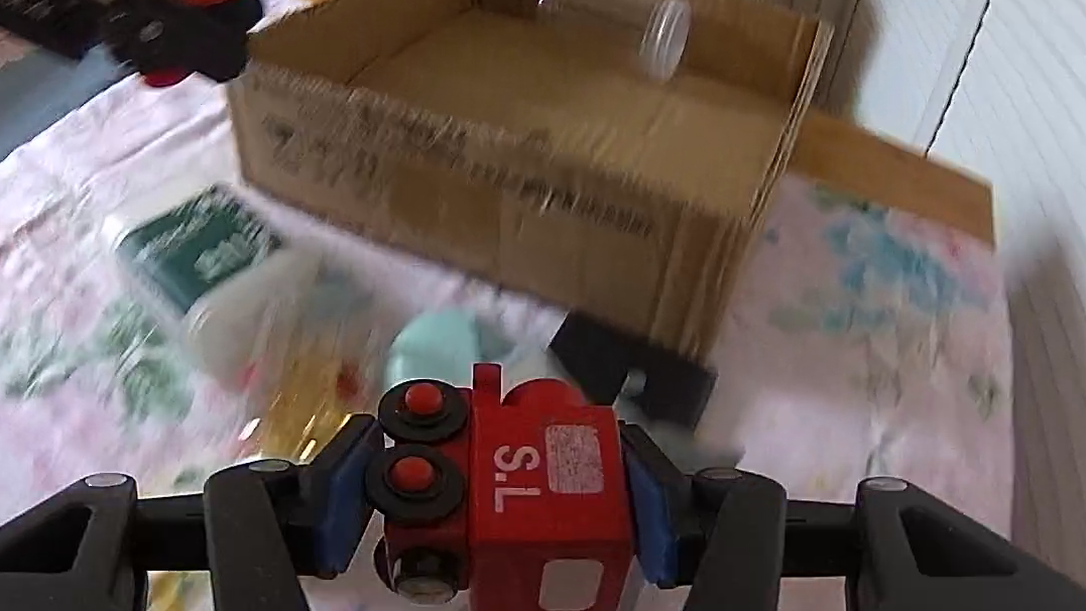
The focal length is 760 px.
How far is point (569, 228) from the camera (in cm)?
29.1
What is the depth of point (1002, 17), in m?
0.59
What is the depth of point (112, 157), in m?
0.40
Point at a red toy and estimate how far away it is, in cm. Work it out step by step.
Pixel: (503, 502)
Edges: (368, 493), (626, 493)
Apparent size = 626 - 368 = 258 px
Actual size ≈ 4.0 cm
Distance from the camera = focal length · actual size / apparent size = 760 · 4.0 / 258 = 11.8 cm
